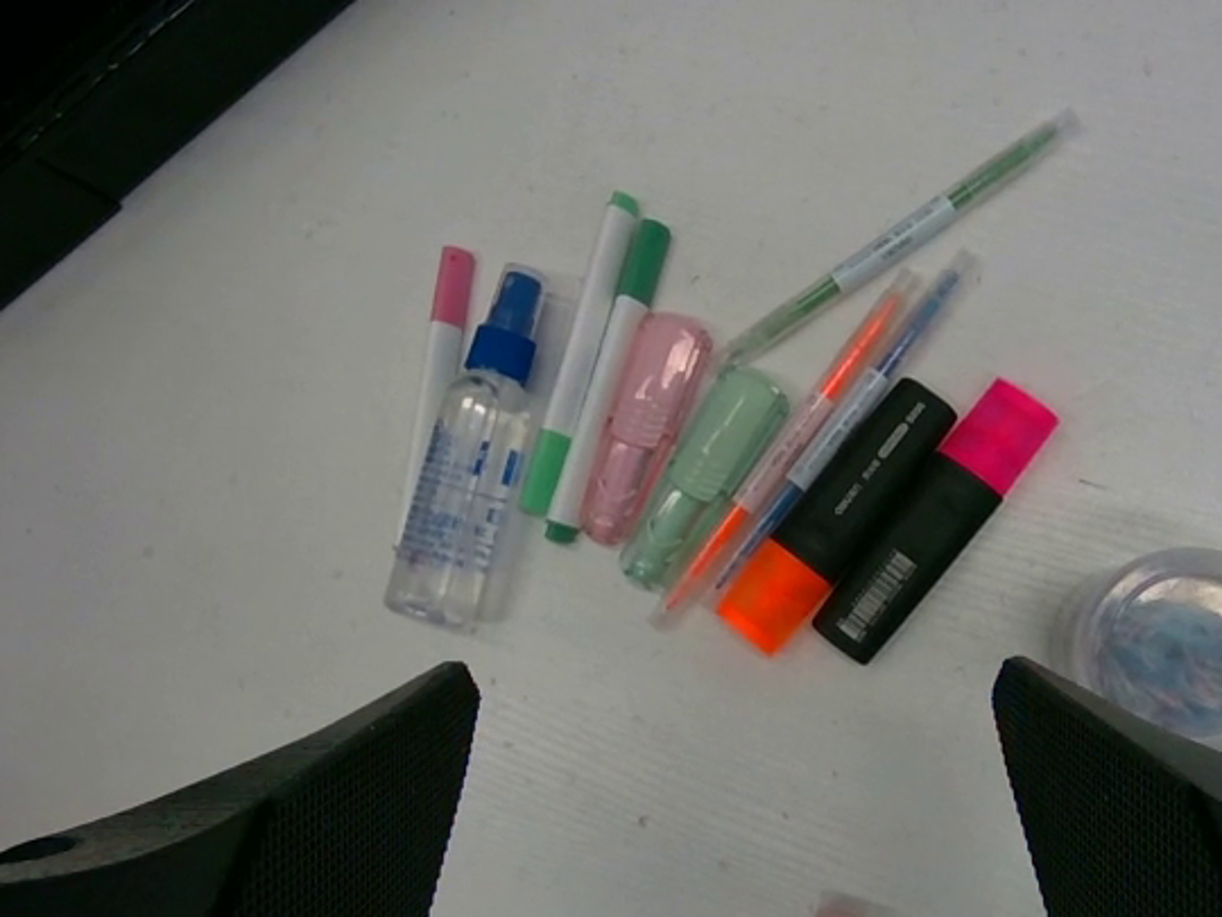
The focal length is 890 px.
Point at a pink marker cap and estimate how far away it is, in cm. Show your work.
Location: (1003, 431)
Opposite edges: (972, 472), (1029, 394)
Size in pixels = √((1029 - 972)² + (472 - 394)²) = 97 px
Real size ≈ 3.2 cm
Depth = focal length · real size / size in pixels = 890 · 3.2 / 97 = 29.4 cm
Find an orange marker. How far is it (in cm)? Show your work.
Location: (867, 338)
Opposite edges: (665, 619), (913, 276)
Size in pixels = √((913 - 665)² + (619 - 276)²) = 423 px
Real size ≈ 14.9 cm
Depth = focal length · real size / size in pixels = 890 · 14.9 / 423 = 31.3 cm
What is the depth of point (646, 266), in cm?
32.5
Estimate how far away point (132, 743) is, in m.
0.350
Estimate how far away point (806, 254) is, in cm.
32.2
